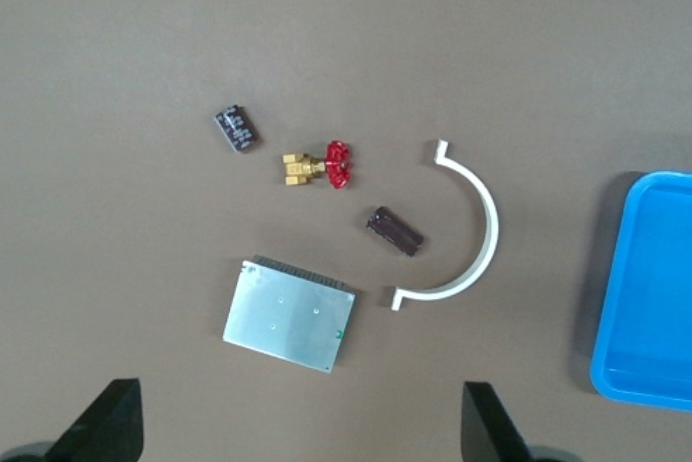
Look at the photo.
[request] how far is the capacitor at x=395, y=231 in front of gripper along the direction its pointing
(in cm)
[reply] Looks like 44.0 cm.
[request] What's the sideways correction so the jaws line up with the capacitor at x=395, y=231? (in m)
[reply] About 0.075 m right, I think.
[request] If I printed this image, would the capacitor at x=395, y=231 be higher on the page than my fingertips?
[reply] Yes.
